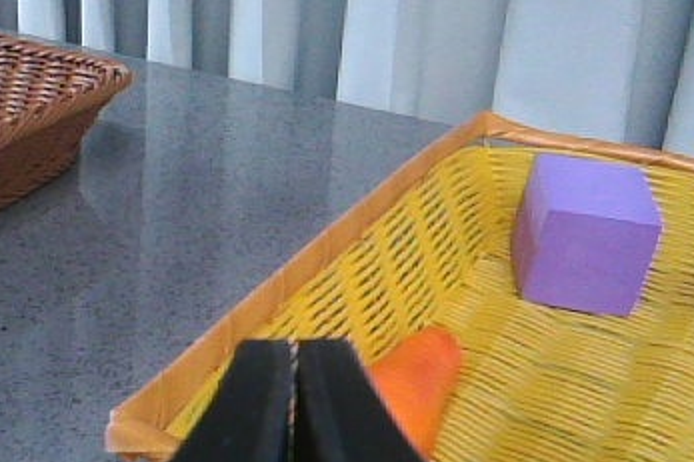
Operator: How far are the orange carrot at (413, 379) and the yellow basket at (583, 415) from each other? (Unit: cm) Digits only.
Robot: 9.7
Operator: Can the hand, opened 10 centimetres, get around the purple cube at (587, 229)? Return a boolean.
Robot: true
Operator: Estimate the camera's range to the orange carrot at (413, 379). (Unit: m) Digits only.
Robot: 0.393
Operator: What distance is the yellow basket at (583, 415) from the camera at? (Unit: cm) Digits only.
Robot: 44.0
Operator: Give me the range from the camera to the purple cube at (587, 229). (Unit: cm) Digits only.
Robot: 49.5
